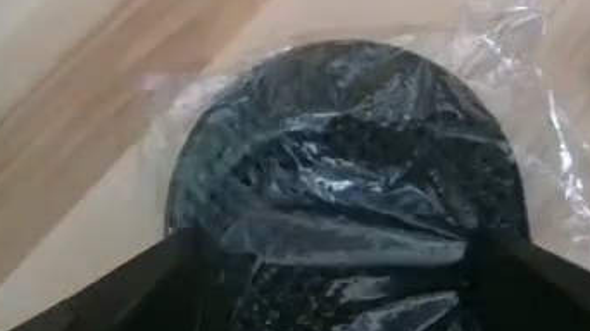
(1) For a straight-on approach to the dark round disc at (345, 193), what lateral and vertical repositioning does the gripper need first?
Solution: 1 mm left, then 15 mm up
